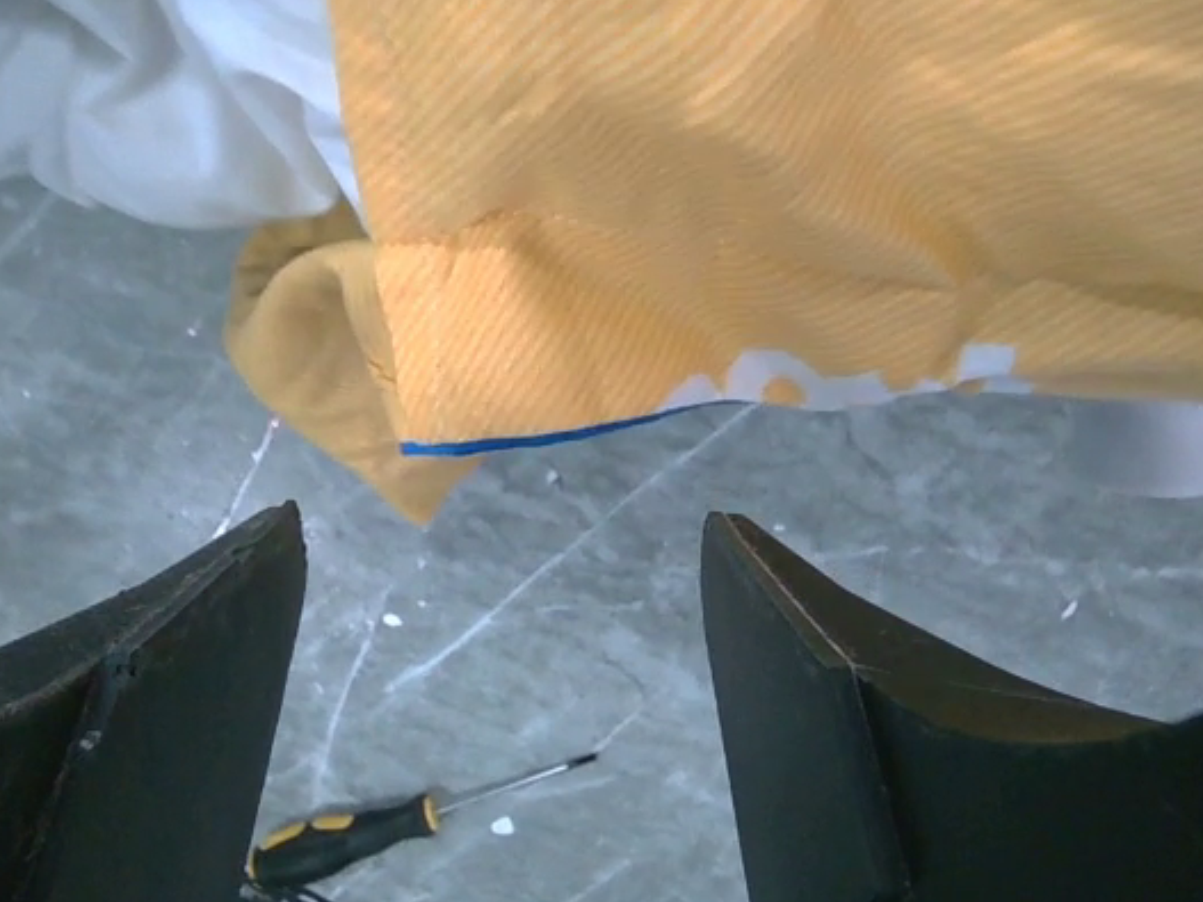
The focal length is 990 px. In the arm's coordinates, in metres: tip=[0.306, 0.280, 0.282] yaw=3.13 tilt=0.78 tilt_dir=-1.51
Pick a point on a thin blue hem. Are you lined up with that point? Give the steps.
Thin blue hem: pixel (537, 435)
Where the gripper would land if it went straight down: (580, 389)
Error right in the image ≈ 0.003 m
Error up in the image ≈ 0.011 m (measured in the arm's xy plane; from this camera angle, the point appears below the landing spot)
Image right, in the arm's axes = (cos(yaw), sin(yaw)) = (cos(3.13), sin(3.13)) = (-1.000, 0.012)
Image up, in the arm's axes = (-sin(yaw), cos(yaw)) = (-0.012, -1.000)
Move = error right × image right + error up × image up = 0.003 × (-1.000, 0.012) + 0.011 × (-0.012, -1.000) = (-0.003, -0.011) m
New position = tip + move = (0.306, 0.280) + (-0.003, -0.011) = (0.303, 0.269) m
Distance to move = √((-0.003)² + (-0.011)²) = 0.011 m
Lined up (within 0.02 m)? 0.011 < 0.02, so yes
